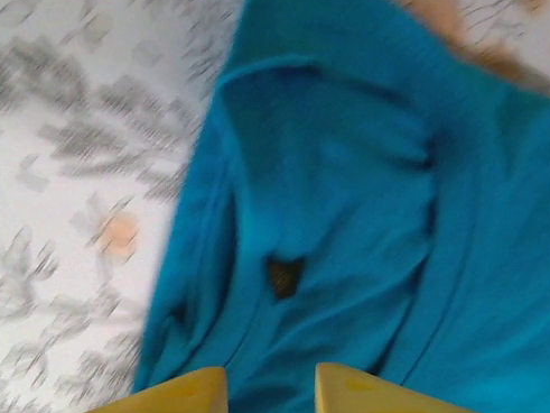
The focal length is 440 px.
Q: In gripper-forward terms, how far away is the small dark tag from the tips (metres)? A rough figure will do. Format: JSON
A: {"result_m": 0.07}
